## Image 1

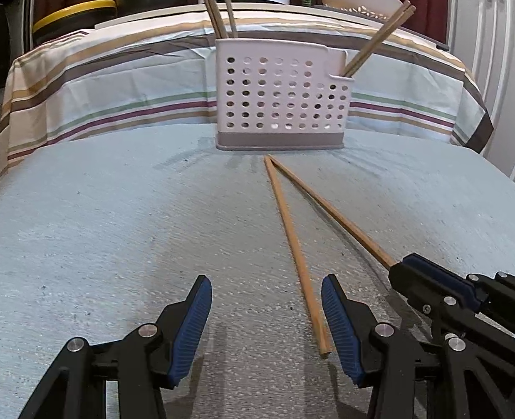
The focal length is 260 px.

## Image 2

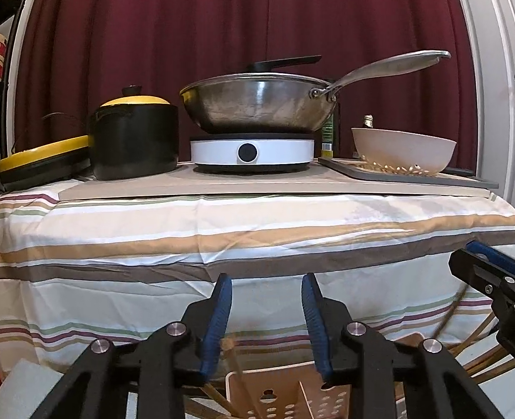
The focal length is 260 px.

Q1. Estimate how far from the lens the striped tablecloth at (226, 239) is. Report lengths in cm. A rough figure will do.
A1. ~32 centimetres

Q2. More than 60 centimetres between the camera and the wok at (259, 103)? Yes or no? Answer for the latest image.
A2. no

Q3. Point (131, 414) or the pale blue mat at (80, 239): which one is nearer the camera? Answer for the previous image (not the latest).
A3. point (131, 414)

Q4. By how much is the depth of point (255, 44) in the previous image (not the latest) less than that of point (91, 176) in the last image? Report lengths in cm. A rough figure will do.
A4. 26 centimetres

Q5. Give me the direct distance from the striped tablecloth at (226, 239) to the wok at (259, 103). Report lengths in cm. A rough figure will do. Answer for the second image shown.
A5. ~22 centimetres

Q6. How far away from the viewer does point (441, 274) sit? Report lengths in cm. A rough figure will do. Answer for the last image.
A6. ~34 centimetres

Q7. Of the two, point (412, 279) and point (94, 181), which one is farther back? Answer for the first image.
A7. point (94, 181)

